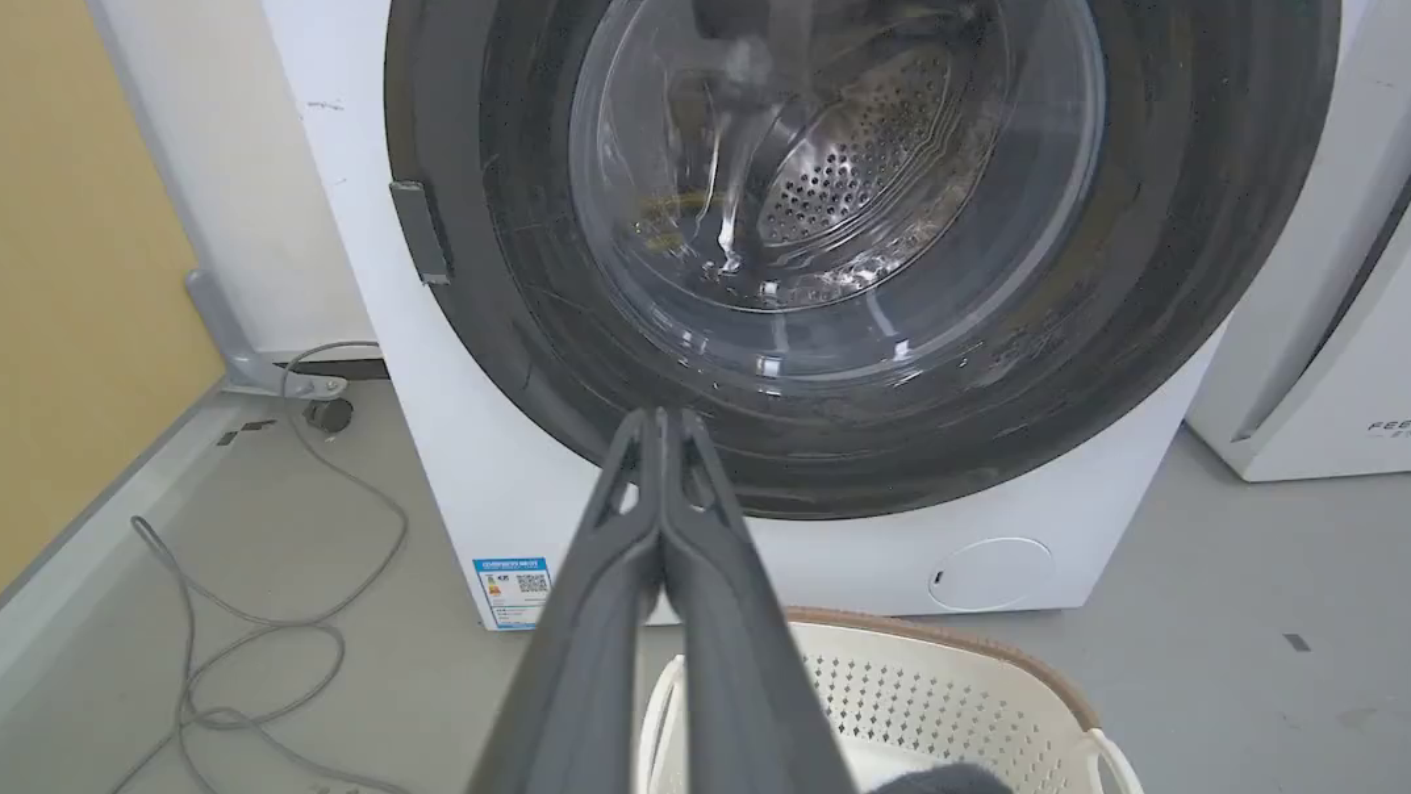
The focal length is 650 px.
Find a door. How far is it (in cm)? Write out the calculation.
Position in the image: (1182, 263)
Edges: (403, 226), (1282, 226)
Size in pixels = 1282 - 403 = 879 px
Real size ≈ 48.5 cm
Distance from the camera = focal length × real size / size in pixels = 650 × 48.5 / 879 = 35.9 cm
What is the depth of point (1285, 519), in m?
0.749
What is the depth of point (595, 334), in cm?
43.9
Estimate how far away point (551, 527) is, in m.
0.575
